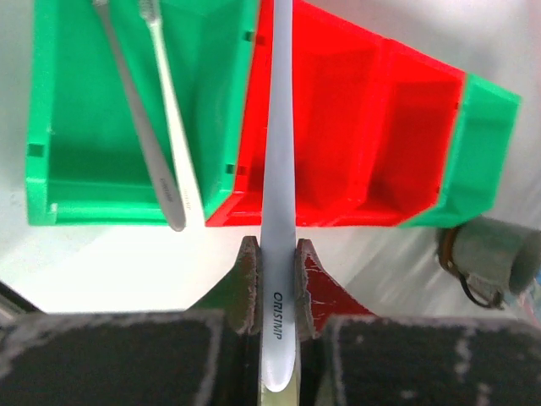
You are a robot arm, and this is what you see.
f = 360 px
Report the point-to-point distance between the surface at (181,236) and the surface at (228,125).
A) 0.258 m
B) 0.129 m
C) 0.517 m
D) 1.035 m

B

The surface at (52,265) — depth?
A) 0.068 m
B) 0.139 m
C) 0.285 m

C

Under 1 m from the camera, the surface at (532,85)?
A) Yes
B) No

A

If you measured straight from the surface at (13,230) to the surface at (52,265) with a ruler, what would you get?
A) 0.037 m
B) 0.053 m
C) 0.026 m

A

